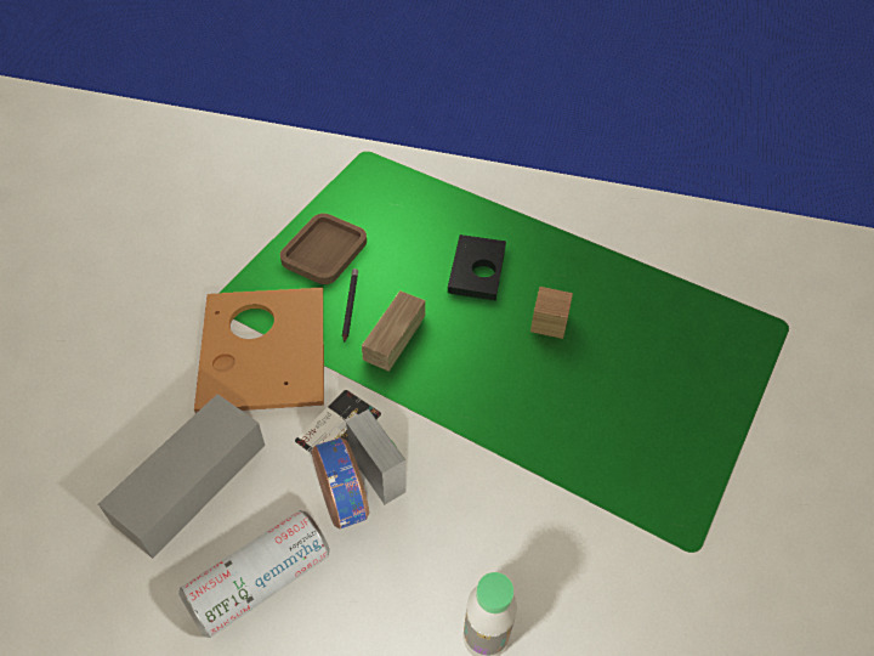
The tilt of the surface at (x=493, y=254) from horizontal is 1 degree.
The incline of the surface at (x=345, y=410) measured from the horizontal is 0 degrees.
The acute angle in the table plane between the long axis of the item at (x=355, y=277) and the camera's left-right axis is 87 degrees.
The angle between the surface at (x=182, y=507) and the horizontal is 89 degrees.
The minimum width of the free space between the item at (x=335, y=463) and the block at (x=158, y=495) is 6.8 cm.
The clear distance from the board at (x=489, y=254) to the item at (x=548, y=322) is 5.0 cm.
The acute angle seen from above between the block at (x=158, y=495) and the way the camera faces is 35 degrees.
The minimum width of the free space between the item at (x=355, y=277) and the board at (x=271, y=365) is 2.2 cm.
